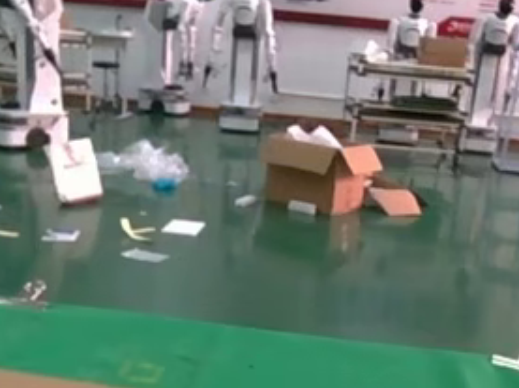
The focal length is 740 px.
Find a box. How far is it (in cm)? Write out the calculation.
Pixel: (306, 171)
Endpoints: (266, 170), (367, 181)
Span in the image = sqrt((367 - 266)^2 + (181 - 170)^2) = 102 px
Physical span: about 63.4 cm
Depth = focal length * physical span / span in the image = 740 * 63.4 / 102 = 460.0 cm
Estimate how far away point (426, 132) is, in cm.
654.3
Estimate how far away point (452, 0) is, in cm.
639.3
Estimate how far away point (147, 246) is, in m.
3.693
